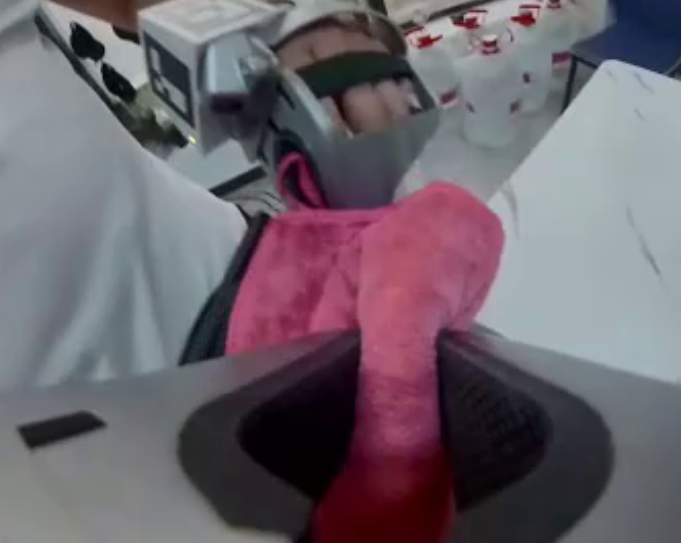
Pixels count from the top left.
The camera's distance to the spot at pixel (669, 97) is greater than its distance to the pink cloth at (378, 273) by 15.2 cm.
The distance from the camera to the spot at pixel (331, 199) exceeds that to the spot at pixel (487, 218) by 4.0 cm.
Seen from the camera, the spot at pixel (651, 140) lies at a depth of 26.6 cm.
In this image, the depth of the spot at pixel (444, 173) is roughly 129.8 cm.
